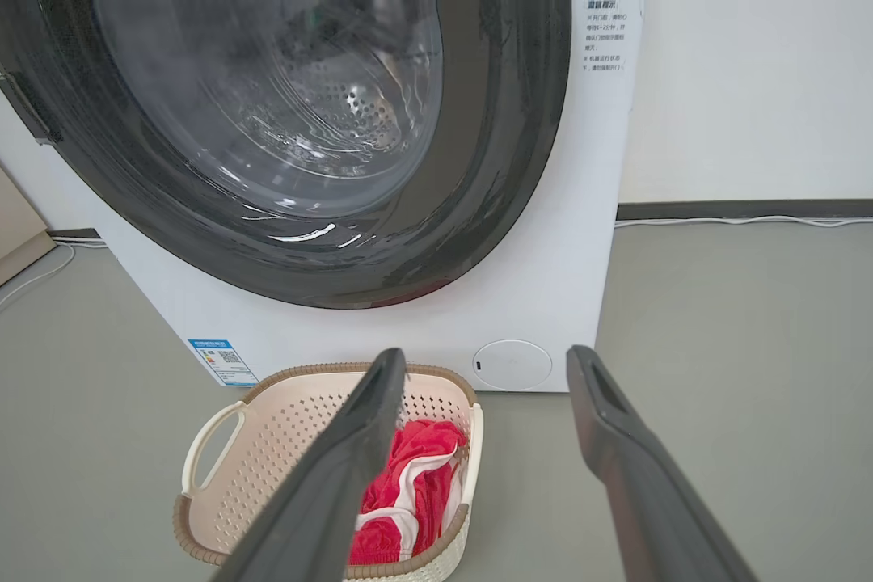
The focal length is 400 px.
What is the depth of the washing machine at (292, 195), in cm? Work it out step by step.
True span ≈ 60.6 cm
Opposite edges: (70, 195), (616, 195)
Span in pixels = 616 - 70 = 546 px
Depth = focal length × true span / span in pixels = 400 × 60.6 / 546 = 44.4 cm
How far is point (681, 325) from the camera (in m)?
0.714
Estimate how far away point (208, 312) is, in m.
0.543
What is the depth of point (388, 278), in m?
0.446
